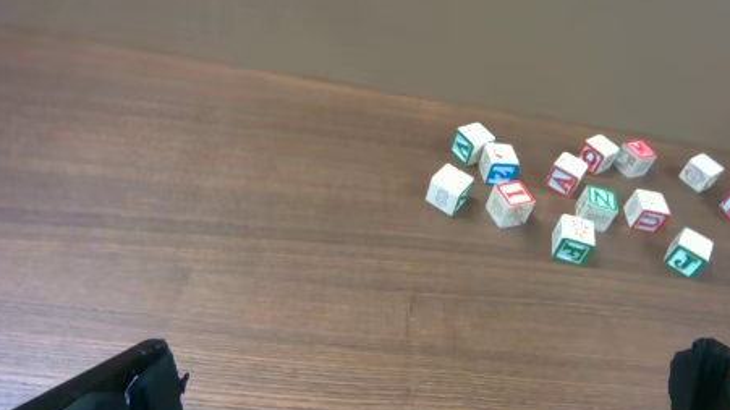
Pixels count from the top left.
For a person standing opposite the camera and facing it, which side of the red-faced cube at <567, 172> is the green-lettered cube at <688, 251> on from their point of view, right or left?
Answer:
left
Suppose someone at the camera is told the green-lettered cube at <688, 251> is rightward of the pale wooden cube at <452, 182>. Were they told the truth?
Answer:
yes
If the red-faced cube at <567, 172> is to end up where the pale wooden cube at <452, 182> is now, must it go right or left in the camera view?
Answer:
left
